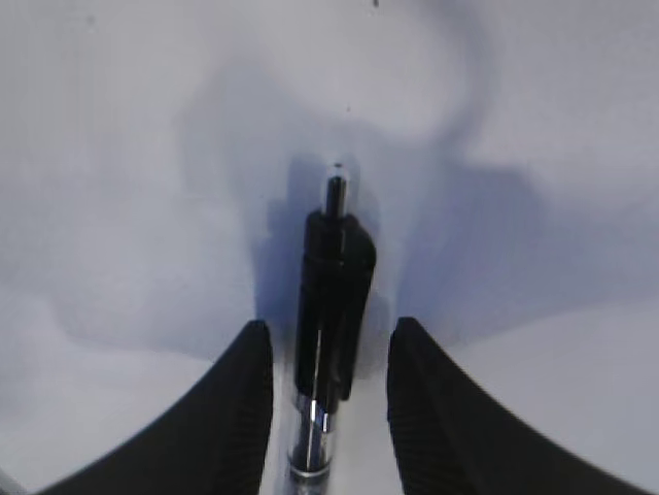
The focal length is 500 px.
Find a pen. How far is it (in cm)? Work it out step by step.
Location: (340, 250)
Opposite edges: (296, 327), (359, 333)
Size in pixels = √((359 − 296)² + (333 − 327)²) = 63 px
True size ≈ 1.4 cm
Distance from the camera = focal length × true size / size in pixels = 500 × 1.4 / 63 = 11.1 cm
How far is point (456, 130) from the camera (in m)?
0.105
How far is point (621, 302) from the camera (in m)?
0.120
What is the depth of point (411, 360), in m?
0.095
